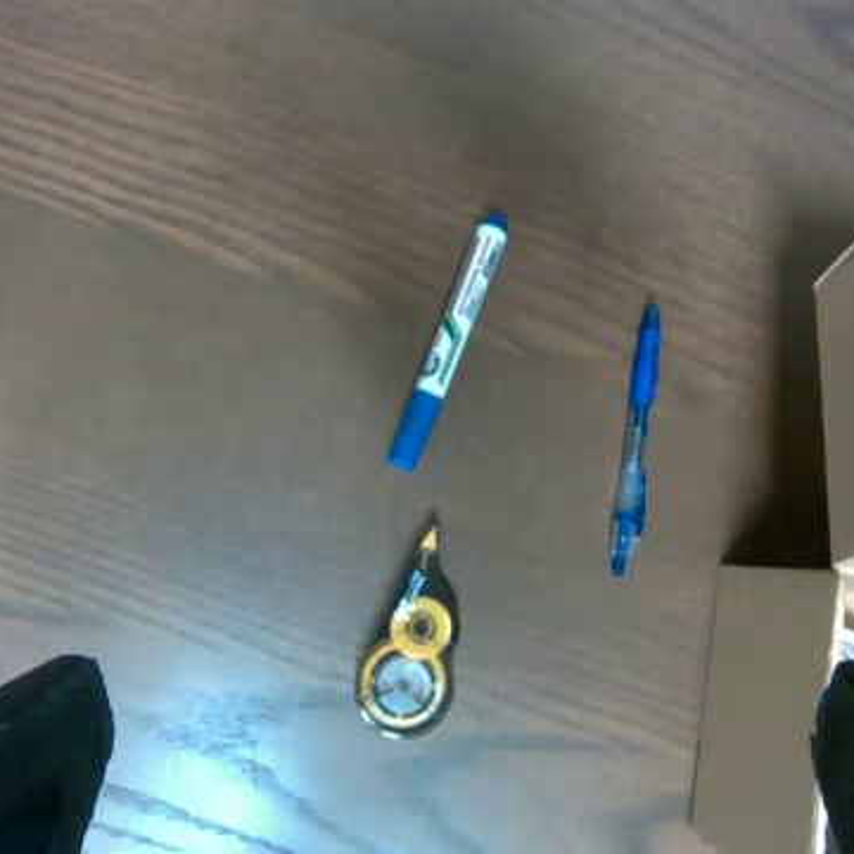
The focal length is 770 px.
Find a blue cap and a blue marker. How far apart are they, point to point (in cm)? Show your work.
Blue cap: pixel (416, 425), depth ≈ 37.9 cm
Blue marker: pixel (454, 330), depth ≈ 38.5 cm
Difference in the image plane ≈ 5.1 cm
Depth difference = 38.5 − 37.9 = 0.6 cm
Distance = √(difference in the image plane² + depth difference²) = √(5.1² + 0.6²) = 5.1 cm
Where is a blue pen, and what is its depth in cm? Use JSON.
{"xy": [627, 530], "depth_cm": 39.3}
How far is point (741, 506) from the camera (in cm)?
40.8
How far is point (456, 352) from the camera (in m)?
0.385
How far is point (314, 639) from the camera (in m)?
0.368
